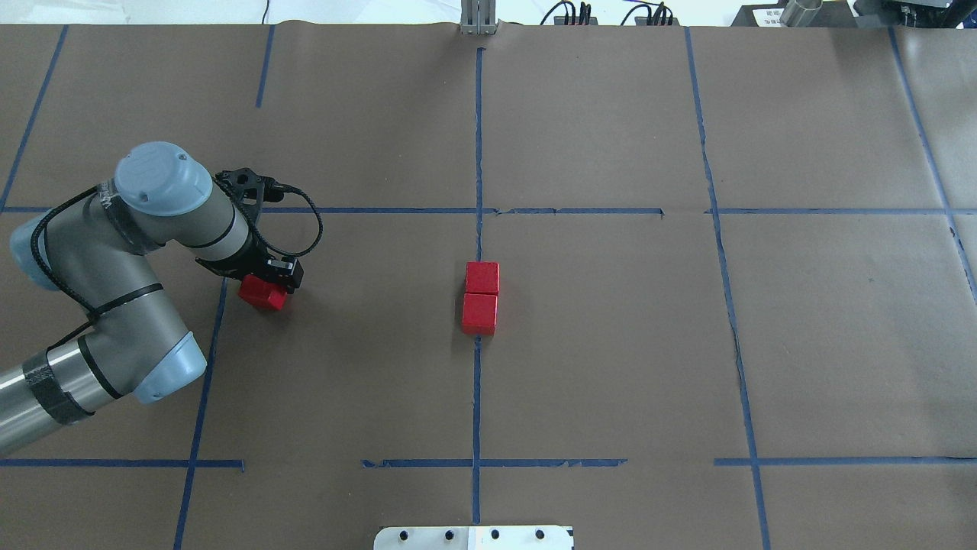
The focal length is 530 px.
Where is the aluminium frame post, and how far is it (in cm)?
(477, 17), 99.2 cm
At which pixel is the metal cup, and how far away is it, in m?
(797, 13), 1.076 m
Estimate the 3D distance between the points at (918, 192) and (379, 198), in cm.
92.0
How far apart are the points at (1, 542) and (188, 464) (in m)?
0.25
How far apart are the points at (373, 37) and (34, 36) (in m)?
0.65
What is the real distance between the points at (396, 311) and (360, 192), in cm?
22.2
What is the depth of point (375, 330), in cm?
82.3
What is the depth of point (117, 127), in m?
0.94
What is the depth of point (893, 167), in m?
0.94
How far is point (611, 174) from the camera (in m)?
0.93
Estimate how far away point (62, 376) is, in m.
0.51
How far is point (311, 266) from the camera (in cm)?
85.9
